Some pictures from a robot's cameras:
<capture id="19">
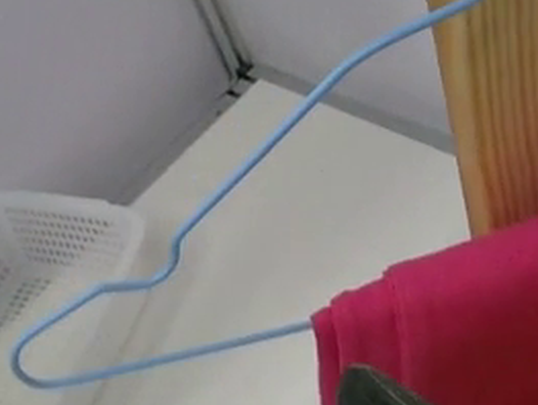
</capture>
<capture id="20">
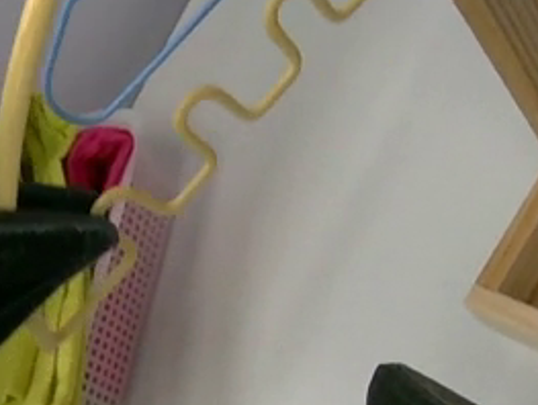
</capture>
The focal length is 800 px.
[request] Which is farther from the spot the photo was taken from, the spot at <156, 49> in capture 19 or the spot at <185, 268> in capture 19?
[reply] It's the spot at <156, 49> in capture 19.
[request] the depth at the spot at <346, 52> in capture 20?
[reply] Its depth is about 77.4 cm.
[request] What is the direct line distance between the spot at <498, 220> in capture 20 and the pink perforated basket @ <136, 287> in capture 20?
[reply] Roughly 32.4 cm in a straight line.
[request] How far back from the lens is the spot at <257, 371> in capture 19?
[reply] 75.1 cm from the camera.
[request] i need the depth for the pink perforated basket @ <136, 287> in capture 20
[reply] Its depth is about 74.0 cm.
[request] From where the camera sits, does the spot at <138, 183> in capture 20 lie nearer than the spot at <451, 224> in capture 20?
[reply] no
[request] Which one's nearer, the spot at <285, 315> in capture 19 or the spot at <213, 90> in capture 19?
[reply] The spot at <285, 315> in capture 19.
